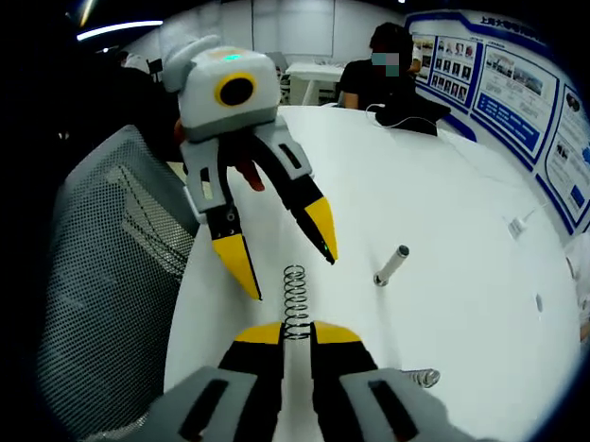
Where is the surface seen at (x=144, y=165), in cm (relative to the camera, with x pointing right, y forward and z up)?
(-17.9, 18.0, 6.7)

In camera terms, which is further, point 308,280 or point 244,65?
point 308,280

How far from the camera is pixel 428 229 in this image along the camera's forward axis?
0.237 meters

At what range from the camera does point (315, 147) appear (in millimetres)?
371

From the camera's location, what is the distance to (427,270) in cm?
19.4

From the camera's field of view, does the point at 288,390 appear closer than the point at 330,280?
Yes

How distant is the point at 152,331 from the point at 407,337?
26.5cm

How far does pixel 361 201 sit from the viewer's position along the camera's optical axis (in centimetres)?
27.0

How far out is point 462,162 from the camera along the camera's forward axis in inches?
15.51

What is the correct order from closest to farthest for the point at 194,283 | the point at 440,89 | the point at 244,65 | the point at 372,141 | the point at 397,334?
the point at 244,65
the point at 397,334
the point at 194,283
the point at 372,141
the point at 440,89

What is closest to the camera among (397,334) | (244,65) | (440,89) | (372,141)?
(244,65)

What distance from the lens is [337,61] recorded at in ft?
10.019

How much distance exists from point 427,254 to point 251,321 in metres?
0.219

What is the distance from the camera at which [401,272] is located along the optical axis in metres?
0.195

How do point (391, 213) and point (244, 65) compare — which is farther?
point (391, 213)

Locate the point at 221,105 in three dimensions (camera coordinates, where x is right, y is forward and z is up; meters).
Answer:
(-0.048, 0.108, 0.076)

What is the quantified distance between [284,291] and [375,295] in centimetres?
9.3

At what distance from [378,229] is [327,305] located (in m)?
0.119

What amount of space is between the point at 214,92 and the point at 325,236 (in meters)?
0.124

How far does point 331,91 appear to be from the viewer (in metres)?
3.293

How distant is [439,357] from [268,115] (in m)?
0.276

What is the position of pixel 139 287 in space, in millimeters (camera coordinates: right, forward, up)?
(-166, 156, -69)

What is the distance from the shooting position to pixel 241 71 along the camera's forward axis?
92mm
